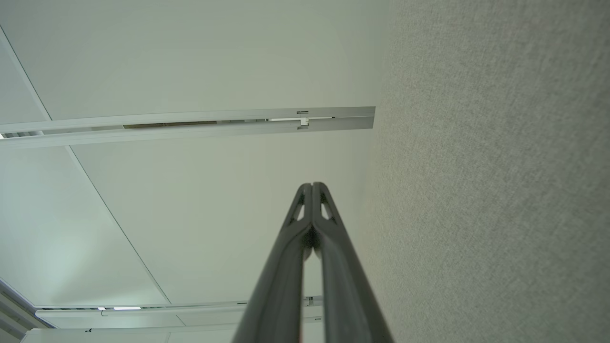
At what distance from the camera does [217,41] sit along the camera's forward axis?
0.61 metres

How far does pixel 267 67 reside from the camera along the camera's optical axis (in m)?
0.65

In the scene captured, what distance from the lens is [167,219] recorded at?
3.078 feet

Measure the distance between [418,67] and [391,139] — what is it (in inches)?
3.67

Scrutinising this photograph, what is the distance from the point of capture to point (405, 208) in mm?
268

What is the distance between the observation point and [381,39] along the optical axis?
619 millimetres

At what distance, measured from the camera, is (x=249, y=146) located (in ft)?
2.58

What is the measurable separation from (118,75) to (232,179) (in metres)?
0.45

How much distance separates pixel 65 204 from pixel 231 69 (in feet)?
2.83

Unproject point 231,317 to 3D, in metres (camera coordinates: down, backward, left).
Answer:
(0.799, -1.256, 0.396)

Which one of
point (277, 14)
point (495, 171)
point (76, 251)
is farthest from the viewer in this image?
point (76, 251)

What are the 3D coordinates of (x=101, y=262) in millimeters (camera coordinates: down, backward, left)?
(424, -1049, 939)

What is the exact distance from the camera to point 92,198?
0.86 metres

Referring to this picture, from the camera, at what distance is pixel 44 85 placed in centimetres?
65.2

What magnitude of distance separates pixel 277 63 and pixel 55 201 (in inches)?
39.52

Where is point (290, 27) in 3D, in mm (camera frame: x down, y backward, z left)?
(-368, -600, 36)

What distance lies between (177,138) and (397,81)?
71.3 cm

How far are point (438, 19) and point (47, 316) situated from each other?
2.21 m

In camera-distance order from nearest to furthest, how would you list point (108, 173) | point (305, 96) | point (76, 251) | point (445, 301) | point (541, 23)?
point (541, 23) → point (445, 301) → point (305, 96) → point (108, 173) → point (76, 251)

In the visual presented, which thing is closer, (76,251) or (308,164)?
(308,164)

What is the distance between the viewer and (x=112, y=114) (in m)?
0.71

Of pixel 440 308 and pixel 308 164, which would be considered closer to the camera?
pixel 440 308

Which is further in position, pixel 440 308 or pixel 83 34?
pixel 83 34
